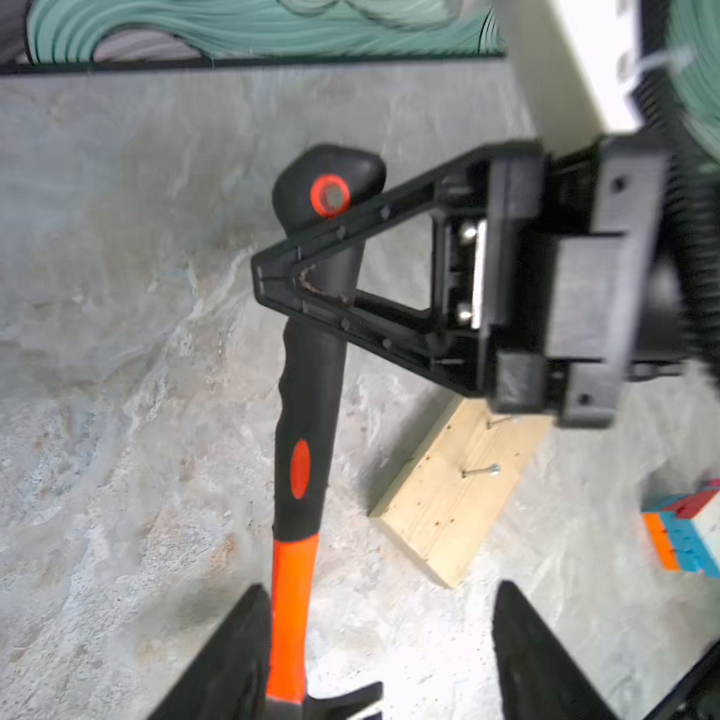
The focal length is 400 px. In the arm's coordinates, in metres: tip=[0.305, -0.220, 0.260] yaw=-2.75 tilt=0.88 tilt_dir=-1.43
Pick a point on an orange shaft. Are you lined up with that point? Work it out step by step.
Orange shaft: pixel (290, 599)
Going straight down, the gripper lands at: (289, 556)
Gap right in the picture ~ -0.012 m
Gap up in the picture ~ -0.010 m
Picture right, in the arm's axes = (cos(yaw), sin(yaw)) = (cos(-2.75), sin(-2.75)) = (-0.924, -0.382)
Picture up, in the arm's axes = (-sin(yaw), cos(yaw)) = (0.382, -0.924)
Move = gap right * picture right + gap up * picture up = -0.012 * (-0.924, -0.382) + (-0.010) * (0.382, -0.924) = (0.007, 0.014) m
Target = tip + move = (0.305, -0.220) + (0.007, 0.014) = (0.312, -0.206) m
Distance to move = sqrt(0.007**2 + 0.014**2) = 0.016 m
Lined up (within 0.02 m)? 0.016 < 0.02, so yes
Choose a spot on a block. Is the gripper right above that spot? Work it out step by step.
Block: pixel (449, 499)
Going straight down, the gripper lands at: (289, 556)
Gap right in the picture ~ 0.118 m
Gap up in the picture ~ 0.039 m
Picture right, in the arm's axes = (cos(yaw), sin(yaw)) = (cos(-2.75), sin(-2.75)) = (-0.924, -0.382)
Picture up, in the arm's axes = (-sin(yaw), cos(yaw)) = (0.382, -0.924)
Move = gap right * picture right + gap up * picture up = 0.118 * (-0.924, -0.382) + 0.039 * (0.382, -0.924) = (-0.094, -0.081) m
Target = tip + move = (0.305, -0.220) + (-0.094, -0.081) = (0.211, -0.301) m
Distance to move = sqrt((-0.094)**2 + (-0.081)**2) = 0.124 m
Lined up (within 0.02 m)? 0.124 >= 0.02, so no
